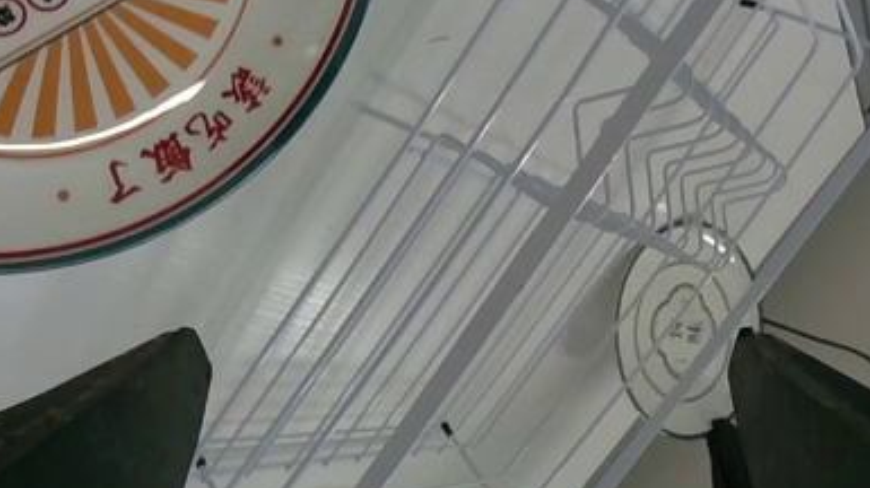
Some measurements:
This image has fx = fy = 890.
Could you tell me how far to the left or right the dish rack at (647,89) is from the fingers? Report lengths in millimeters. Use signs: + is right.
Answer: +60
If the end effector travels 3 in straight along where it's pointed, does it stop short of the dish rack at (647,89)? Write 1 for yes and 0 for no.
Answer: 1
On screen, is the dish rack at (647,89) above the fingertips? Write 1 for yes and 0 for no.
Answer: 1
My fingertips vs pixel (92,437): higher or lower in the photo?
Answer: higher
